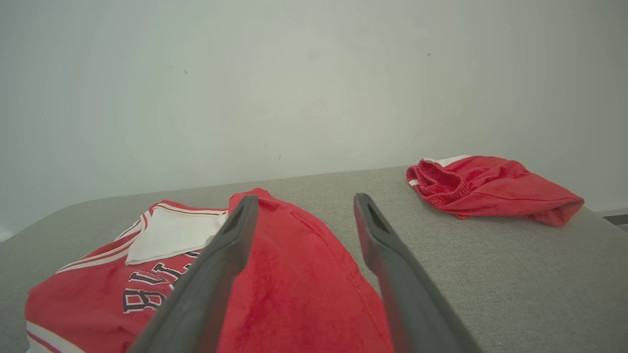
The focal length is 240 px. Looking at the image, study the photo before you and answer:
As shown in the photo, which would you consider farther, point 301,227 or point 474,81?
point 474,81

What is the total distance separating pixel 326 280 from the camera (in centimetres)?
24.5

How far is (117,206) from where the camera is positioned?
0.49 metres

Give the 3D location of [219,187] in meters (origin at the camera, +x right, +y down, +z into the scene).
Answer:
(-0.199, -0.015, 0.503)

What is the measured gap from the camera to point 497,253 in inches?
9.91

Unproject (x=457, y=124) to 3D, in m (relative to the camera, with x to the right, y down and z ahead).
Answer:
(0.355, -0.172, 0.585)

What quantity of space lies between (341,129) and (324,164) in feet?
0.34

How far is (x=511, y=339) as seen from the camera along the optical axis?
0.592ft

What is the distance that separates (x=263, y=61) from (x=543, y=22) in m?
0.62

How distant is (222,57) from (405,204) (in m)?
0.53

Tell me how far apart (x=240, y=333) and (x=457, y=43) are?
2.187 ft

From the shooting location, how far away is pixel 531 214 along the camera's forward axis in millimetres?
286

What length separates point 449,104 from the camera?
568mm

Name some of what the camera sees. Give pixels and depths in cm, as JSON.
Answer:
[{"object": "garment", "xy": [294, 284], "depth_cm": 23.2}, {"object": "red cloth", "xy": [490, 186], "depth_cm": 29.9}]

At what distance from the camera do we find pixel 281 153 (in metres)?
0.65

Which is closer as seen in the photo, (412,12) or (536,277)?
(536,277)

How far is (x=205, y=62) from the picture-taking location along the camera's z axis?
56.4cm

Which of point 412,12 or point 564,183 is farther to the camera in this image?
point 564,183
